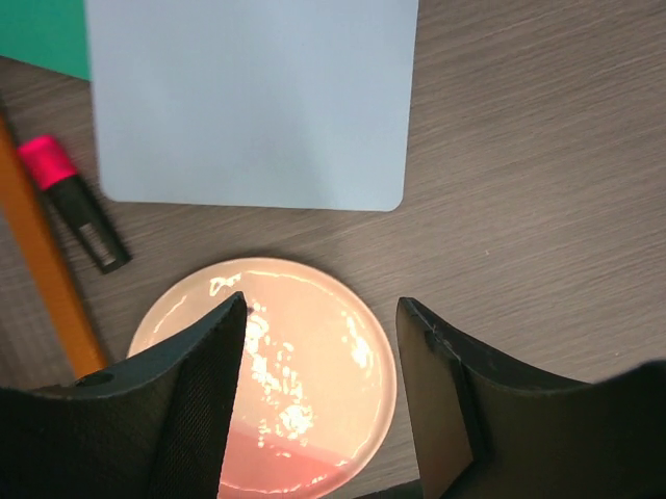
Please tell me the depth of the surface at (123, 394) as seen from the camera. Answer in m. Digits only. 0.061
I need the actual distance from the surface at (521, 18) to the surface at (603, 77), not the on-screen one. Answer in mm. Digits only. 76
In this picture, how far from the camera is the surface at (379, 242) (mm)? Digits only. 316
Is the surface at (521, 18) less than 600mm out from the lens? Yep.
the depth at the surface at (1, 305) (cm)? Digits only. 31.3
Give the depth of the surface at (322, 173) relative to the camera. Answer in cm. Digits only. 29.4
